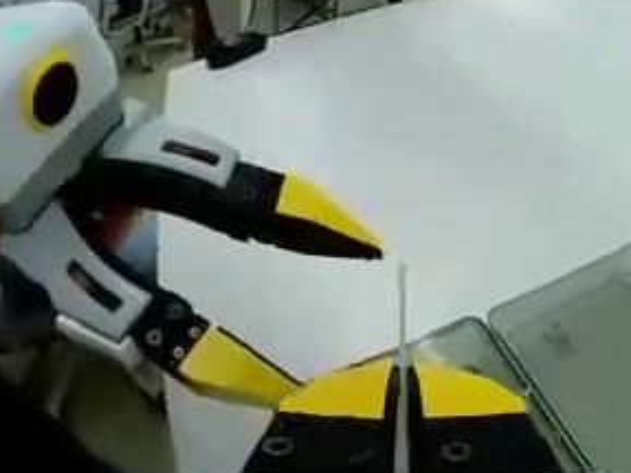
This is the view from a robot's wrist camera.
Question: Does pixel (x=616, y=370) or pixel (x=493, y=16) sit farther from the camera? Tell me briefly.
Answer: Pixel (x=493, y=16) is farther.

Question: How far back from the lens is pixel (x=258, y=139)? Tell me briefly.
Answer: I'd say 19.7 in.

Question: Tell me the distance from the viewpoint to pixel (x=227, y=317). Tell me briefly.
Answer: Estimated at 13.1 in.

